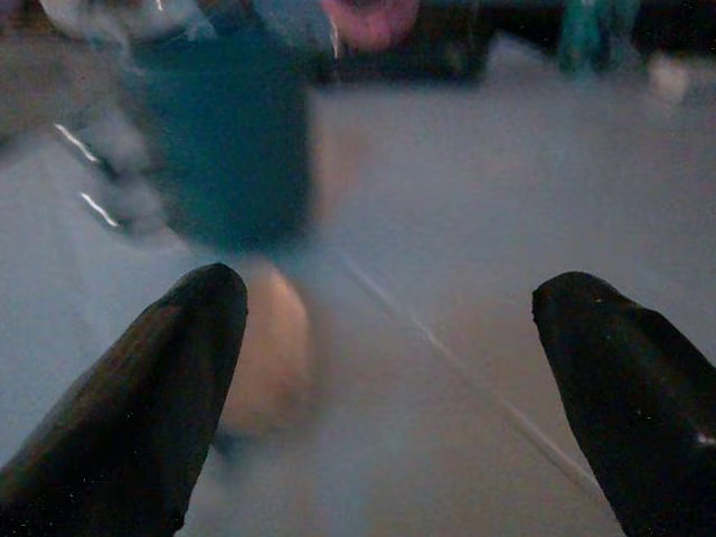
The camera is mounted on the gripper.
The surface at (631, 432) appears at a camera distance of 0.068 meters.
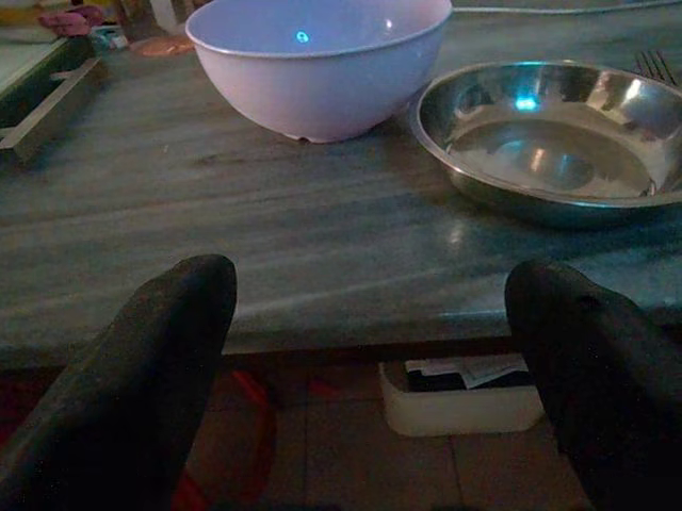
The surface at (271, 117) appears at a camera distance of 0.214 meters.
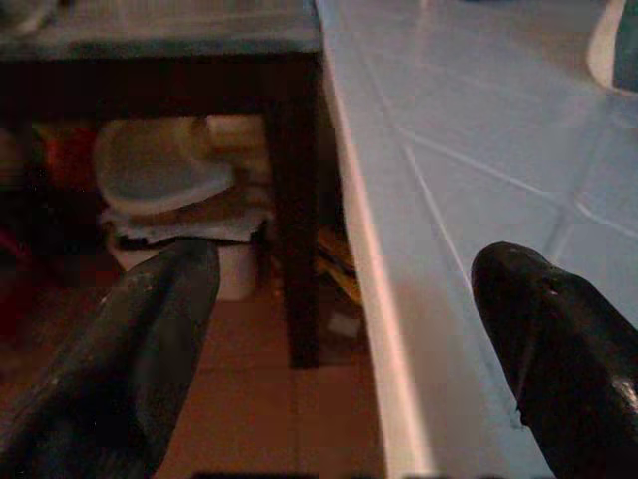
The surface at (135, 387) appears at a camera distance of 0.060 meters.
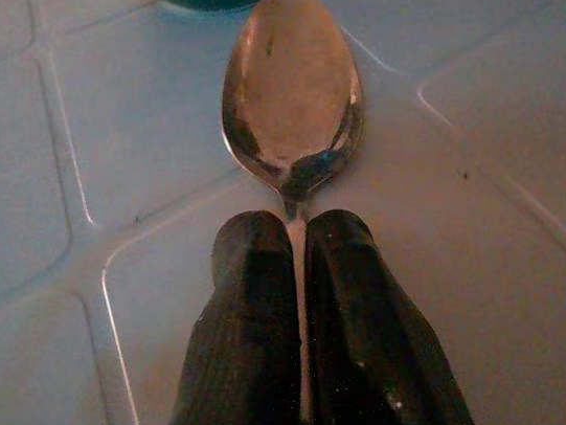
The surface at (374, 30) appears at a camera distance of 0.149 meters.
